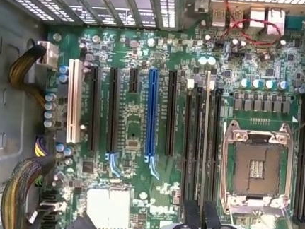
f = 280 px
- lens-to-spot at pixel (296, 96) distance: 29 cm
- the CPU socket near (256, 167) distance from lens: 29 cm
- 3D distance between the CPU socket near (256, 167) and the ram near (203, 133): 7 cm
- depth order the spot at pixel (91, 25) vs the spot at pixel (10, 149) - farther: the spot at pixel (91, 25)
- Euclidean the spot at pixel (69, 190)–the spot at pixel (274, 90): 24 cm
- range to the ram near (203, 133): 29 cm
